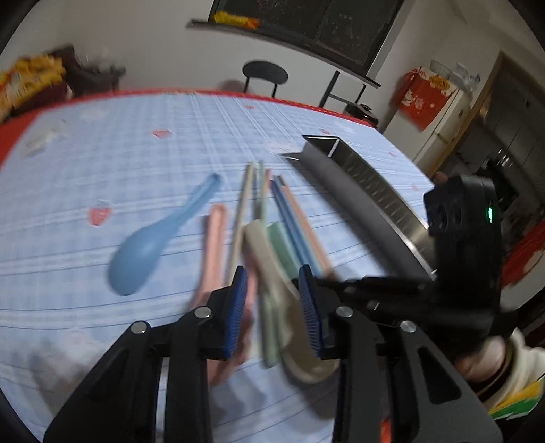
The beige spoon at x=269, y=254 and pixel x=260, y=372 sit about 4 in from each other.
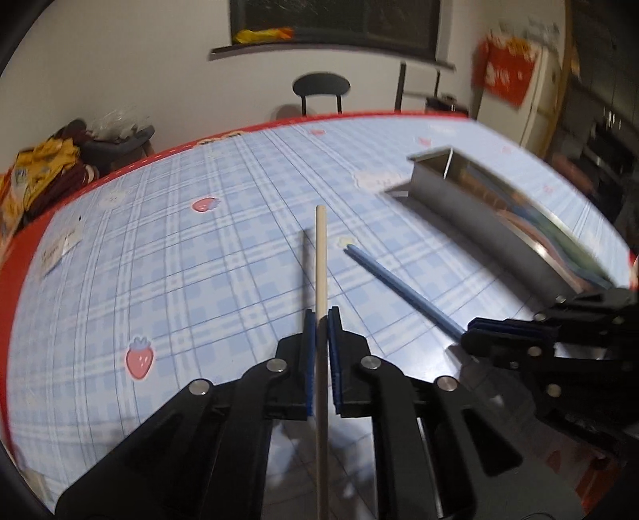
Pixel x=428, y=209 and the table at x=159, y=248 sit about 10 in from each other.
